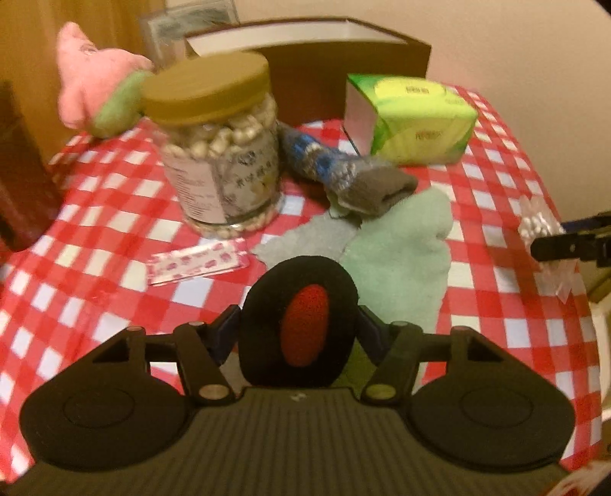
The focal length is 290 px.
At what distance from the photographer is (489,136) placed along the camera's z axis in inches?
14.77

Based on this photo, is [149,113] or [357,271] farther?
[357,271]

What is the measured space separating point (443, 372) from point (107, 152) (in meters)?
0.482

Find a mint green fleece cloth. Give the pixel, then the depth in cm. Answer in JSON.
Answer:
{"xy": [401, 260], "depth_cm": 20.3}

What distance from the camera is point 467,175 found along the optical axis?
0.305 meters

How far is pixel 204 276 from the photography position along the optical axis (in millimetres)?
221

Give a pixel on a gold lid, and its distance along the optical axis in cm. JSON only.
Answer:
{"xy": [209, 87], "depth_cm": 14.7}

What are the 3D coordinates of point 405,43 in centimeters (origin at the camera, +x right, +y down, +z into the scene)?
(15.1, -27.7, 30.8)

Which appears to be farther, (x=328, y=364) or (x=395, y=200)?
(x=395, y=200)

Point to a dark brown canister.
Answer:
(19, 172)

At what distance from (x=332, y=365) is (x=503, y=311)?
17.2 centimetres

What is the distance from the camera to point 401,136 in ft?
0.876

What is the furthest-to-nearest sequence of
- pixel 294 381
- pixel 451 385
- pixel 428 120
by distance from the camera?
pixel 428 120 > pixel 294 381 > pixel 451 385

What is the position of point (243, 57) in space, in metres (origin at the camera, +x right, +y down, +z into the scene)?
(-0.041, -0.139, 0.179)

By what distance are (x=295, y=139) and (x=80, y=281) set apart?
23.8 cm

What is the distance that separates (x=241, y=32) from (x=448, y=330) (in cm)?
55.4

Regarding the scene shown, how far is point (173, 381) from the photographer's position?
0.163 metres

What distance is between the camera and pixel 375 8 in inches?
17.37

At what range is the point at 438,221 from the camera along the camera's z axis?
205 millimetres

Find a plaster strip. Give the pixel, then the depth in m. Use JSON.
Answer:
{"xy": [195, 263], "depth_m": 0.225}

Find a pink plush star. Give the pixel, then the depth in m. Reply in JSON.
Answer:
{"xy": [92, 76], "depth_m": 0.286}

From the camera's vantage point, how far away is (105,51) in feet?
0.998
